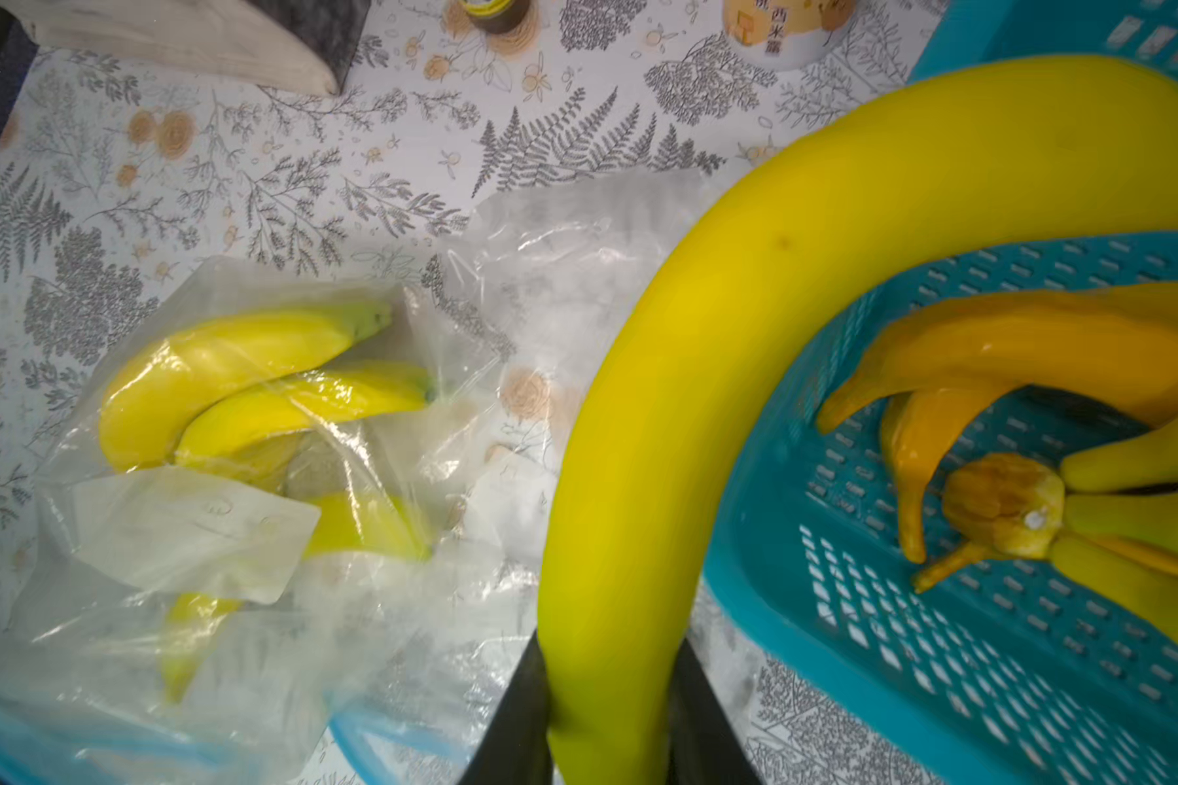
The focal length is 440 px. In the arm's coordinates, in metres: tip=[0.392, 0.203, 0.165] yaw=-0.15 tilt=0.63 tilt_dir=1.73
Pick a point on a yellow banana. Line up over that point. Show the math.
Yellow banana: at (1098, 142)
Where the gripper would land: (603, 646)
Error right in the image: about 0.071 m
Error up in the image: about 0.074 m
Image right, in the arm's axes = (cos(yaw), sin(yaw)) = (cos(-0.15), sin(-0.15)) = (0.989, -0.149)
Image up, in the arm's axes = (-sin(yaw), cos(yaw)) = (0.149, 0.989)
Move = error right * image right + error up * image up = 0.071 * (0.989, -0.149) + 0.074 * (0.149, 0.989) = (0.081, 0.063) m
Target = tip + move = (0.392, 0.203) + (0.081, 0.063) = (0.473, 0.266) m
Distance to move = sqrt(0.081^2 + 0.063^2) = 0.103 m
Lined up to begin with (within 0.02 m)? 0.103 >= 0.02, so no
